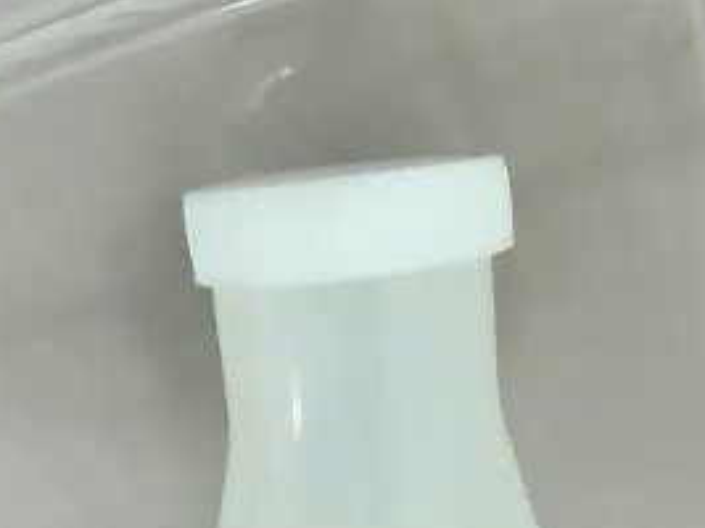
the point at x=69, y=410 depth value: 20 cm
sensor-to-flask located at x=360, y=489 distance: 14 cm
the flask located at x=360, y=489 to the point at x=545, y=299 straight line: 7 cm
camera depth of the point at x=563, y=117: 18 cm
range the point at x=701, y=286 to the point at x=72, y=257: 13 cm
